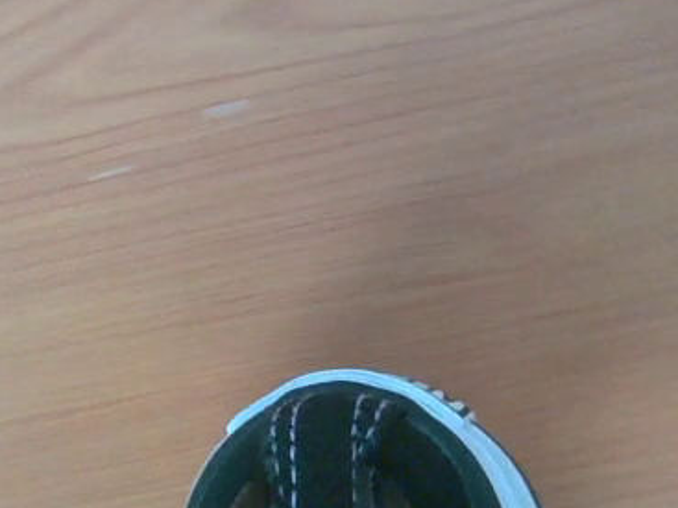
Point 667,316 appears at a camera distance of 15.5 centimeters.
As the crow flies, point 440,241 to point 667,316 is 5.1 centimeters.
Point 211,172 appears at a camera distance of 18.5 centimeters.
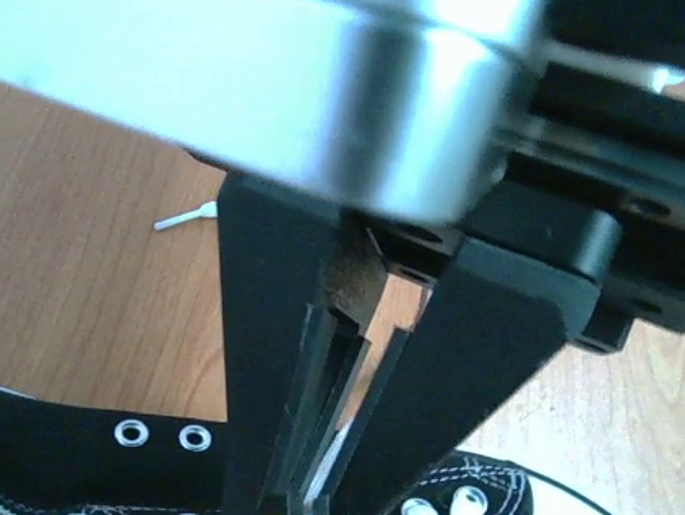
Point 91,151 appears at a camera distance of 24.7 centimeters.
As the crow flies, point 549,371 to point 286,415 is 18.8 centimeters.
Point 176,369 appears at a camera distance of 21.5 centimeters.
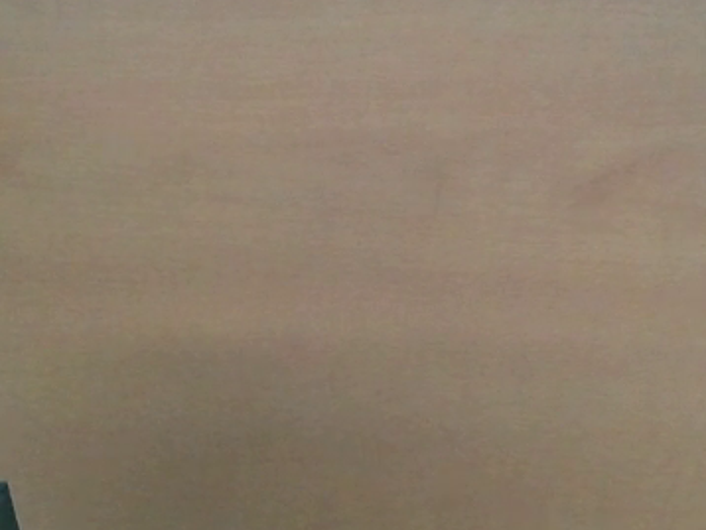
Point 164,36 appears at a camera distance of 31.7 centimeters.
As the crow flies, point 257,292 to point 566,203 is 10.6 centimeters.
Point 257,292 appears at a camera distance of 23.4 centimeters.
